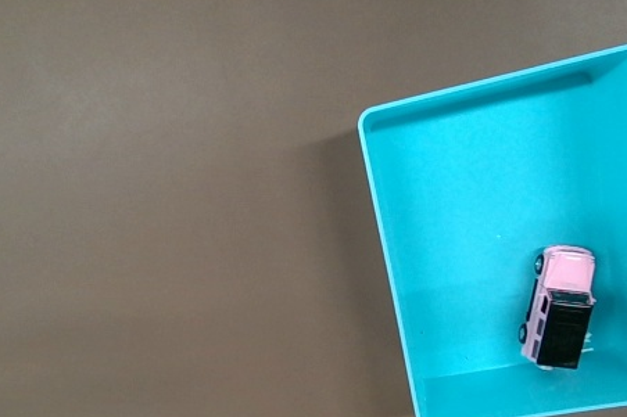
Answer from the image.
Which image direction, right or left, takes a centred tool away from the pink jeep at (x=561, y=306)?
left
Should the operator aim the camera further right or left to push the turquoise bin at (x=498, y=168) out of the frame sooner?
left
